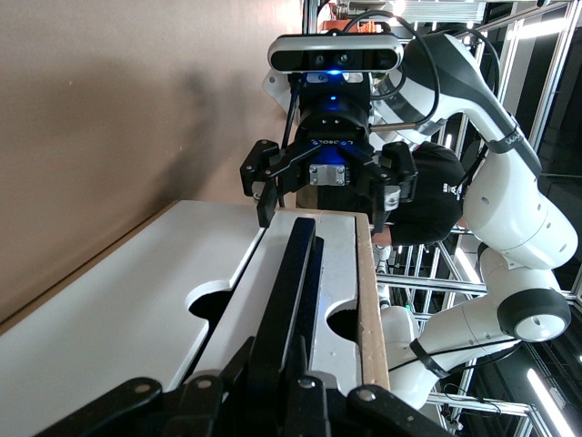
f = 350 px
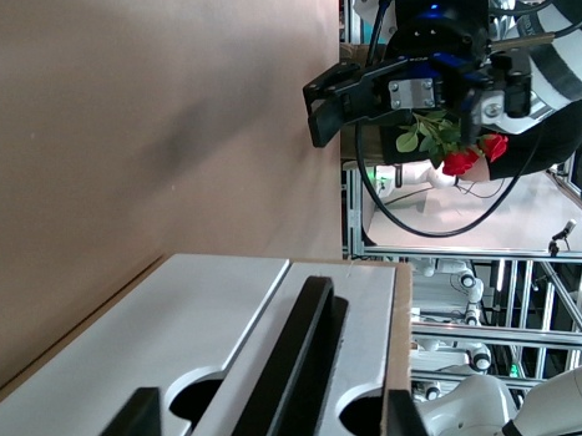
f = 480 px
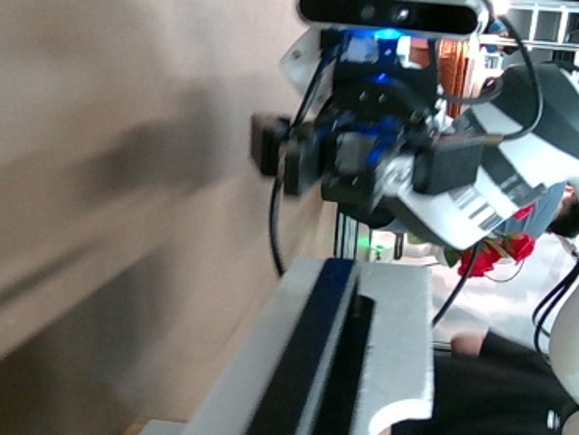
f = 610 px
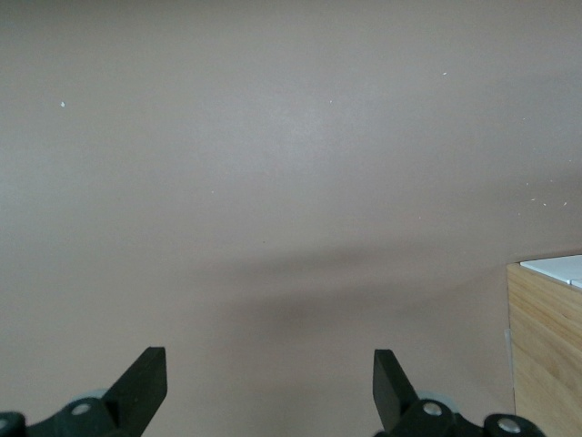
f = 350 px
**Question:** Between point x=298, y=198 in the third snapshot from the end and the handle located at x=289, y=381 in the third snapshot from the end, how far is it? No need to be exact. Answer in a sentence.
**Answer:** The real-world distance between the handle located at x=289, y=381 in the third snapshot from the end and point x=298, y=198 in the third snapshot from the end is approximately 29 inches.

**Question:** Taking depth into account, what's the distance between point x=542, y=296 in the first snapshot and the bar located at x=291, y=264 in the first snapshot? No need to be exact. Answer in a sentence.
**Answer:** The vector from point x=542, y=296 in the first snapshot to the bar located at x=291, y=264 in the first snapshot has a length of 20 inches.

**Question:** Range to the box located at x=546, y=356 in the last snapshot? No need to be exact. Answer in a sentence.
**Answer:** Relative to the camera, the box located at x=546, y=356 in the last snapshot sits at a depth of 19 inches.

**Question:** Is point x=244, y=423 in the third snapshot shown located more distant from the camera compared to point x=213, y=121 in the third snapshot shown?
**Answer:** No.

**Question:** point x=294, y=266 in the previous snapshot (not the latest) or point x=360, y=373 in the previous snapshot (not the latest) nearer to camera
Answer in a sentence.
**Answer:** In the comparison between point x=294, y=266 in the previous snapshot (not the latest) and point x=360, y=373 in the previous snapshot (not the latest), the closer to the camera is point x=360, y=373 in the previous snapshot (not the latest).

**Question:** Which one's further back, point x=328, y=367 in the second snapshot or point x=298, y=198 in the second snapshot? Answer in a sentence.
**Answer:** Out of point x=328, y=367 in the second snapshot and point x=298, y=198 in the second snapshot, the one further from the camera is point x=298, y=198 in the second snapshot.

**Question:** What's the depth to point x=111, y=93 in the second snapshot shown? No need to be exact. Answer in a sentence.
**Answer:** Seen from the camera, point x=111, y=93 in the second snapshot shown lies at a depth of 14 inches.

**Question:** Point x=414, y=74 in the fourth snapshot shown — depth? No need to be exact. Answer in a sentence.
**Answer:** Point x=414, y=74 in the fourth snapshot shown has a depth from the camera of 20 inches.

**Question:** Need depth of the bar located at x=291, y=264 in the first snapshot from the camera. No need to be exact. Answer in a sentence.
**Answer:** The scene depth at the bar located at x=291, y=264 in the first snapshot is 8 inches.

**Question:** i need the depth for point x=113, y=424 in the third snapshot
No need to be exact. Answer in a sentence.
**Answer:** Point x=113, y=424 in the third snapshot sits 16 inches from the camera.

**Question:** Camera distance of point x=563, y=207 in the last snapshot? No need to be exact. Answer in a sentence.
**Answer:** The camera sees point x=563, y=207 in the last snapshot at a depth of 20 inches.

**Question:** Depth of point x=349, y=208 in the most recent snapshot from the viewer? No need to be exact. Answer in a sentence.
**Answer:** Looking through the camera, point x=349, y=208 in the most recent snapshot is about 21 inches away.

